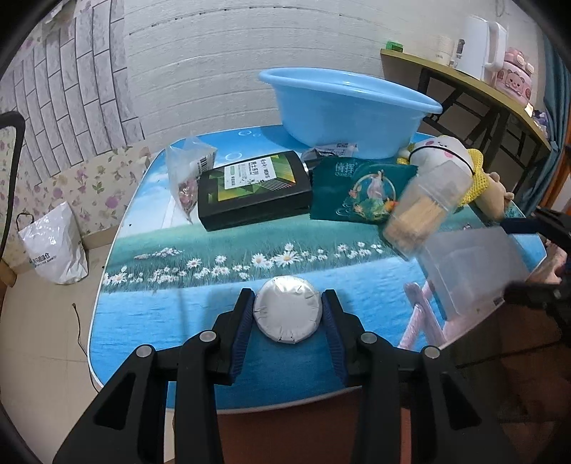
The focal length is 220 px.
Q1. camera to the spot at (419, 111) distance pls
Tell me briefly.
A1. Around 16.3cm.

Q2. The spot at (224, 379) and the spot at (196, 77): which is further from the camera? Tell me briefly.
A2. It's the spot at (196, 77).

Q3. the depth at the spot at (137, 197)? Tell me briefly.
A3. Maybe 20.6cm.

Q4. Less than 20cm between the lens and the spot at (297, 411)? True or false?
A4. True.

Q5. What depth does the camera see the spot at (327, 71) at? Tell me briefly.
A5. 31.5cm.

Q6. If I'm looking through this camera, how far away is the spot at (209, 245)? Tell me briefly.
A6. 16.0cm, roughly.

